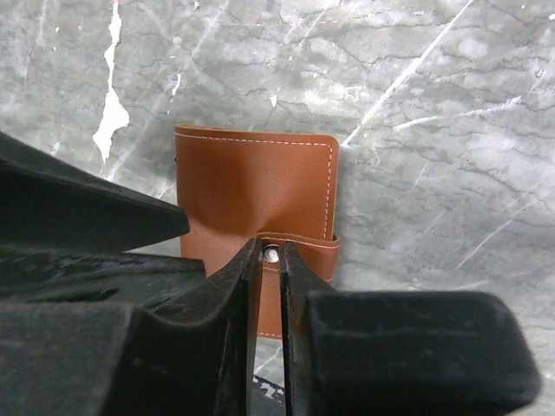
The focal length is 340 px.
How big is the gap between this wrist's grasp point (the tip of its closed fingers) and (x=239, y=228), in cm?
2.2

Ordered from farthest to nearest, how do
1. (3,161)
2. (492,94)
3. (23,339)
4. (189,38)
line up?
(189,38) > (492,94) > (3,161) > (23,339)

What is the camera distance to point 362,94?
0.467 ft

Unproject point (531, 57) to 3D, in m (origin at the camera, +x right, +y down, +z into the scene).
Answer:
(0.091, -0.054, 0.124)

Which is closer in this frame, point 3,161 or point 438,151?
point 3,161

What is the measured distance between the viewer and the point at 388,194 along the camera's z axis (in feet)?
0.506

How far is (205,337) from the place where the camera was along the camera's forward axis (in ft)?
0.202

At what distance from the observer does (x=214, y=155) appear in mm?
151

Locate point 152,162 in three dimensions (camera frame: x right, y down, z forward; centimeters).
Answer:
(-7.0, -2.3, 17.9)

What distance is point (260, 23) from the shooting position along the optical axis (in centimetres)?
14.3

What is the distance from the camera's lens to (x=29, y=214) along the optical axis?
0.111 meters

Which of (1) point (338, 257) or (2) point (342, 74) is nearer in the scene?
(2) point (342, 74)

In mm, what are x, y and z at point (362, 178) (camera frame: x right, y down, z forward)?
(35, -12, 155)

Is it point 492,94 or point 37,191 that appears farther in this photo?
point 492,94

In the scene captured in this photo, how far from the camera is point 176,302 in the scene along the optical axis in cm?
8.1

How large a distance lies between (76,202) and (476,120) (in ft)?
0.501

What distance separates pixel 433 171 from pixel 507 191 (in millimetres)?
31

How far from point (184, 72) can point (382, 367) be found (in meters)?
0.159

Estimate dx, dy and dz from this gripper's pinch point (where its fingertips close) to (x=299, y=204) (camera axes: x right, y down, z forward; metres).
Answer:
(0.010, -0.017, -0.002)

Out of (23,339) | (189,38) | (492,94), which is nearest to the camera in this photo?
(23,339)

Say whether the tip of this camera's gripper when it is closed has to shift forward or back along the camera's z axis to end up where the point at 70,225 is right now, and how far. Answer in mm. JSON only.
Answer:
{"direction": "back", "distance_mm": 27}

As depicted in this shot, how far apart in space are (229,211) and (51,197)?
7.0 cm

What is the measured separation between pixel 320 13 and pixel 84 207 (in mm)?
116

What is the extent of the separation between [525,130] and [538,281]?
0.069 m

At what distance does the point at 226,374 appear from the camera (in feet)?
0.268

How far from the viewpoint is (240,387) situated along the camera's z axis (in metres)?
0.107

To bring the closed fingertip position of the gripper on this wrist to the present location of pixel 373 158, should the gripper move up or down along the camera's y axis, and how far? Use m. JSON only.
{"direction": "up", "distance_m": 0.038}
